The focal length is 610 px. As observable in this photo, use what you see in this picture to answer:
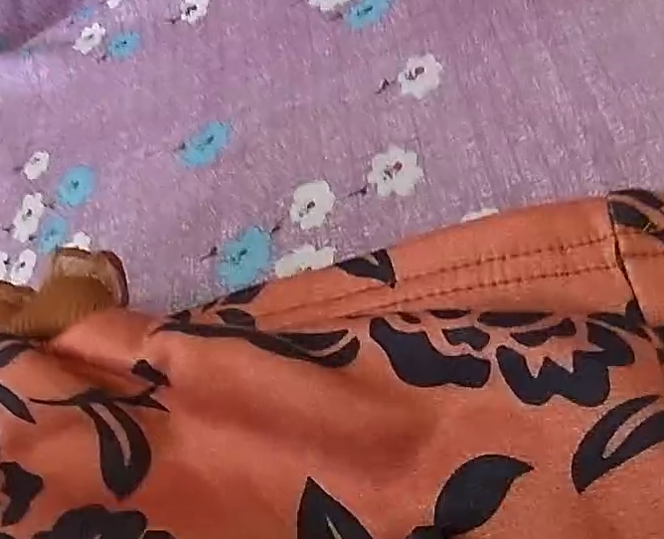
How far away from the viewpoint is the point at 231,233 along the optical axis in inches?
8.55

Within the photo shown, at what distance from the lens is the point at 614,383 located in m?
0.10

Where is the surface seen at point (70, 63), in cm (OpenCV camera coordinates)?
(-15.0, -12.8, 32.5)

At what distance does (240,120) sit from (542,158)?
0.12 m

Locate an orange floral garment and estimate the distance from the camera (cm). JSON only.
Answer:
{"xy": [374, 439], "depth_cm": 11.9}

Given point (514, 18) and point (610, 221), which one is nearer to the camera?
point (610, 221)

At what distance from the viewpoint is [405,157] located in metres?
0.20

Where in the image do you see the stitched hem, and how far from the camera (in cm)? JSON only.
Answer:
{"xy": [525, 266], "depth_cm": 13.6}

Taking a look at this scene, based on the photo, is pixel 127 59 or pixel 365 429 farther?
pixel 127 59

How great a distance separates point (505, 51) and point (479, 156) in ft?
0.17

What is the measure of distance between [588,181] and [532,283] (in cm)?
6.0

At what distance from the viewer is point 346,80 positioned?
23.4 cm

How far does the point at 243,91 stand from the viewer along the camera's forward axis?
0.26 m

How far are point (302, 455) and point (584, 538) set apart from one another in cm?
6.0

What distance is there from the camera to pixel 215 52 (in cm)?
27.9

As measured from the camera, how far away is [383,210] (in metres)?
0.20

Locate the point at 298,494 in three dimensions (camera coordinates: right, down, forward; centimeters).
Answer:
(-0.7, 4.6, 11.9)

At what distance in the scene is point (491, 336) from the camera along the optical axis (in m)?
0.12

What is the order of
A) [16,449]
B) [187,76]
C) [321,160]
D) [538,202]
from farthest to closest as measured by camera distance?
[187,76] > [321,160] > [538,202] > [16,449]
